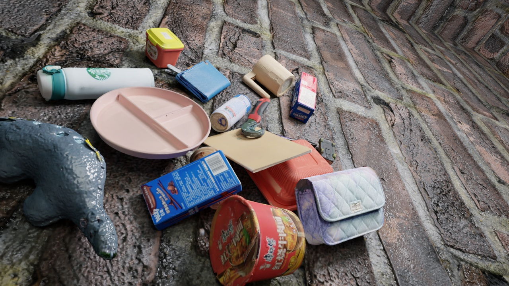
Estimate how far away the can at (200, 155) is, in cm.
69.7
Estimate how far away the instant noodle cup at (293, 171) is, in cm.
79.2
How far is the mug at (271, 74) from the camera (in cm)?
108.1
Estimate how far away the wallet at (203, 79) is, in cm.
96.7
